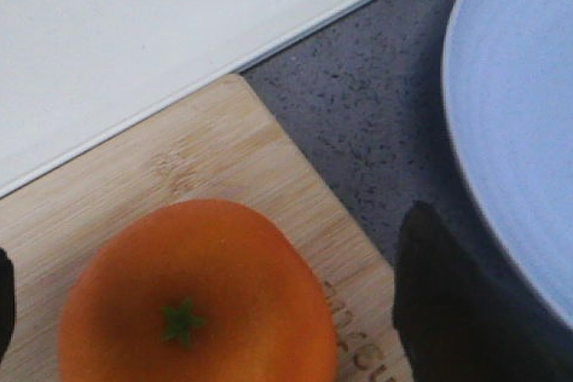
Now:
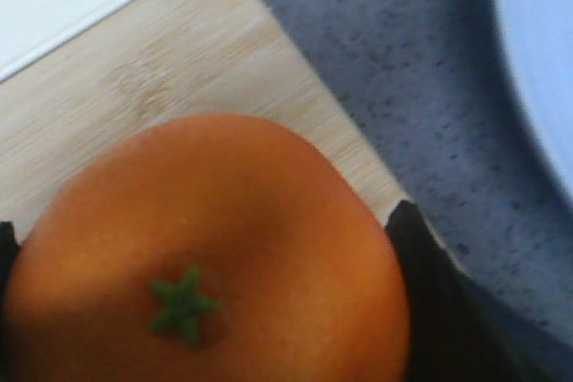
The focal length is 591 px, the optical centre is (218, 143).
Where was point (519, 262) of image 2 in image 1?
hidden
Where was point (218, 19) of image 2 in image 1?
[234, 122]
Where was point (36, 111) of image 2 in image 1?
[89, 189]
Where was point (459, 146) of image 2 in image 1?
hidden
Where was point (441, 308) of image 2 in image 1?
on the gripper
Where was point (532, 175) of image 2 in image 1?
[488, 253]
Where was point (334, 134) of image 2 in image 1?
[327, 212]
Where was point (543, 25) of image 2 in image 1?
[488, 135]
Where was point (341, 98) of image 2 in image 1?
[332, 187]
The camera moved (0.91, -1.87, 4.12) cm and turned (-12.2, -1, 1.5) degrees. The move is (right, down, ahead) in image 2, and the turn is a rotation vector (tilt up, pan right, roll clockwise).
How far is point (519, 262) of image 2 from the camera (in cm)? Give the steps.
Same point in image 1: hidden, so can't triangulate
Depth by eye ≈ 16.9 cm
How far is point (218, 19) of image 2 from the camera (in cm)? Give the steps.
Same point in image 1: (234, 122)
Lens distortion: small
With the camera's turn undone = (234, 122) rotated by (12.2, 1, -1.5) degrees = (243, -8)
Disparity in y = -8 - 19 = -27 px
Pixels from centre = -8 - 143 = -151 px
Depth = (focal length × move down - pixels from centre × move ahead) / disparity = (591 × (-1.87) - (-151) × 4.12) / (-27) = (-1105.17 - (-622.12)) / (-27) = -483.05 / (-27) = 17.9 cm
